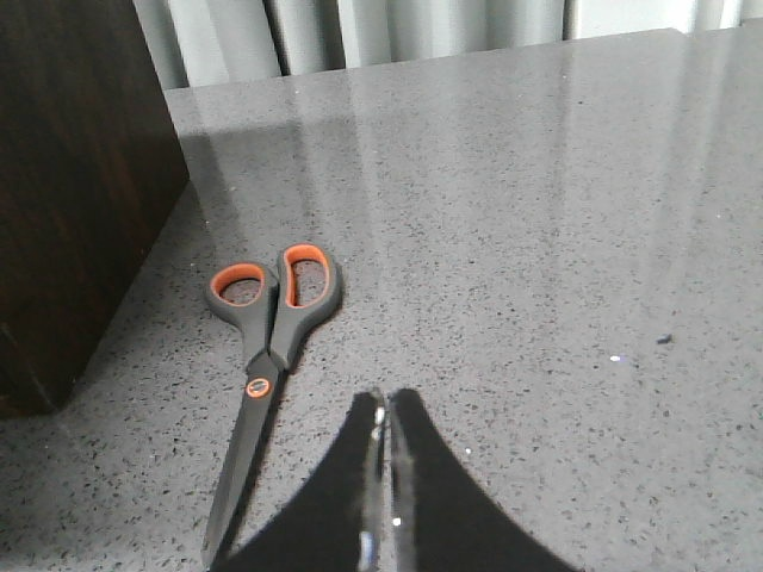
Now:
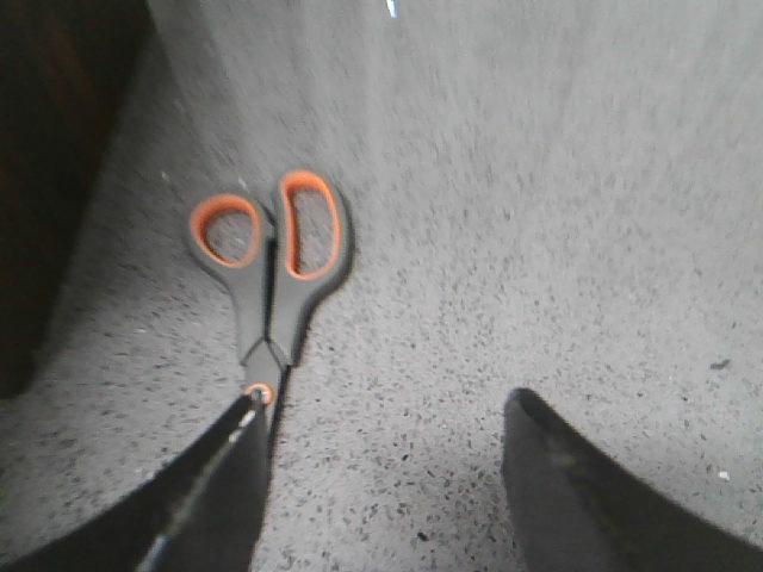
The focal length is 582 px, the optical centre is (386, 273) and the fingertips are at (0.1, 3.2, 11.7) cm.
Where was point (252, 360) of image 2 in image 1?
[254, 367]
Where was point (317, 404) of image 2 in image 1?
[310, 397]
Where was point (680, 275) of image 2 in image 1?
[622, 285]
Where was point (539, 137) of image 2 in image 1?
[495, 212]
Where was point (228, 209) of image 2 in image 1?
[240, 275]
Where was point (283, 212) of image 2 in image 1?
[284, 269]
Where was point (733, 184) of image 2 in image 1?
[661, 224]
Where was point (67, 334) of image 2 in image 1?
[101, 369]
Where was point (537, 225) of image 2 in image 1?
[496, 265]
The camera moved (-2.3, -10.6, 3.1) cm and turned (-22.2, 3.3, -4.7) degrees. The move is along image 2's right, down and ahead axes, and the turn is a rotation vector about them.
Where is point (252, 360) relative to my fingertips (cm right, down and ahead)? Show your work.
In image 1: (254, 367)
Lens distortion: small
With the camera's turn undone = (254, 367) rotated by (22.2, -3.3, 4.7) degrees = (217, 125)
Parallax in y = 125 - 360 = -235 px
Pixels from centre = 125 - 273 = -148 px
Depth = (focal length * move down - pixels from centre * move ahead) / parallax = (582 * (-10.6) - (-148) * 3.1) / (-235) = (-6169.2 - (-458.8)) / (-235) = -5710.4 / (-235) = 24.3 cm
Right of the camera = (x - centre x) * depth / focal length = (252 - 386) * 24.3 / 582 = -5.6 cm
Down from the camera = (y - centre y) * depth / focal length = (360 - 273) * 24.3 / 582 = 3.6 cm
Offset = (right, down, depth) - fingertips = (-5.6, 3.6, 24.3) - (0.1, 3.2, 11.7) = (-5.7, 0.4, 12.6) cm
Is that point where the fingertips would close? no
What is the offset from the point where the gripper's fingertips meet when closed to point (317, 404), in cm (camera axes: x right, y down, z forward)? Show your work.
In image 1: (310, 397)
Lens distortion: small
With the camera's turn undone = (310, 397) rotated by (22.2, -3.3, 4.7) degrees = (275, 161)
Parallax in y = 161 - 404 = -243 px
Pixels from centre = 161 - 273 = -112 px
Depth = (focal length * move down - pixels from centre * move ahead) / parallax = (582 * (-10.6) - (-112) * 3.1) / (-243) = (-6169.2 - (-347.2)) / (-243) = -5822 / (-243) = 24.0 cm
Right of the camera = (x - centre x) * depth / focal length = (317 - 386) * 24.0 / 582 = -2.8 cm
Down from the camera = (y - centre y) * depth / focal length = (404 - 273) * 24.0 / 582 = 5.4 cm
Offset = (right, down, depth) - fingertips = (-2.8, 5.4, 24.0) - (0.1, 3.2, 11.7) = (-2.9, 2.2, 12.3) cm
Is that point where the fingertips would close? no
